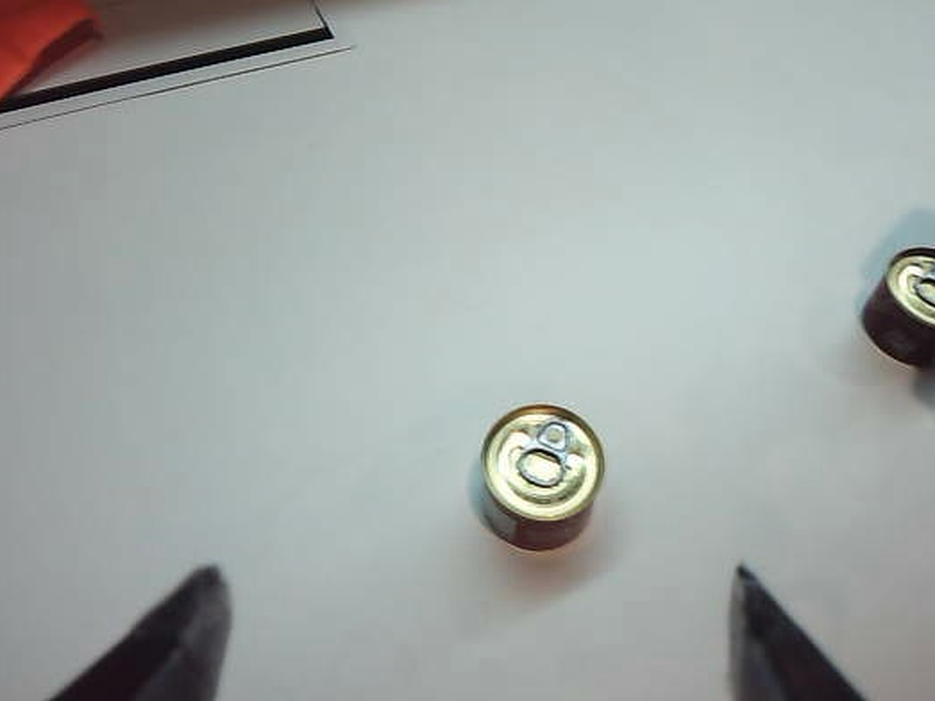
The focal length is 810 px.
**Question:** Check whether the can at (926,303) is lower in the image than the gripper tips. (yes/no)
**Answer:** No

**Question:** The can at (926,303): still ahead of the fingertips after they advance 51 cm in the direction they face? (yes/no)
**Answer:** No

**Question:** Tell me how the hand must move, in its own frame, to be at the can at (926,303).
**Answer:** 20.2 cm right; 14.0 cm down; 30.2 cm forward

